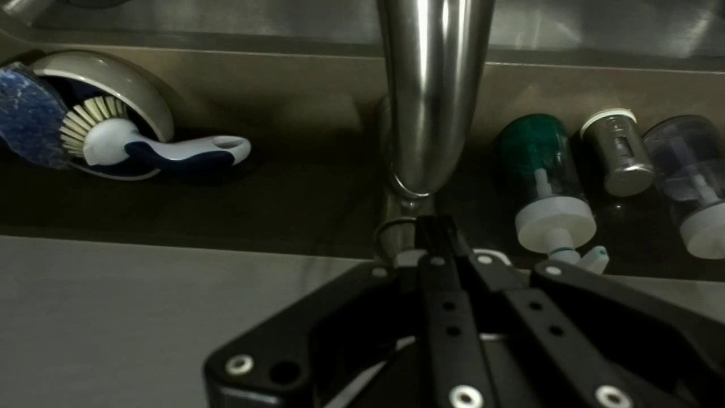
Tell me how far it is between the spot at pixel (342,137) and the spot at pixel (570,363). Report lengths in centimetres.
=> About 36.6 cm
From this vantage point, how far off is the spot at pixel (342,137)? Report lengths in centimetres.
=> About 42.5 cm
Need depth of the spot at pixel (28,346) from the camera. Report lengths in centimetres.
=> About 37.3 cm
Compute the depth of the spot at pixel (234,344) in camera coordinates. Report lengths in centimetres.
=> About 9.2 cm
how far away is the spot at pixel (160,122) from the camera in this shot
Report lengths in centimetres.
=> About 38.1 cm
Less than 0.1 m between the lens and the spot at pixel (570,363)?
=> Yes
